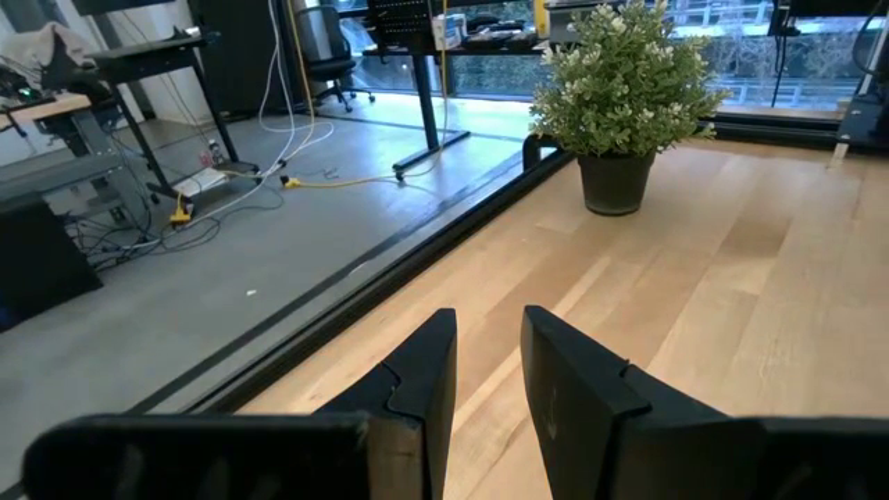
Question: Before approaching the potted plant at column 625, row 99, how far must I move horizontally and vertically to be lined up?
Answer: Approximately 0.158 m to the right and 0.048 m up.

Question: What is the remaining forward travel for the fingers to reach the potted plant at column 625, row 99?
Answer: Approximately 0.358 m.

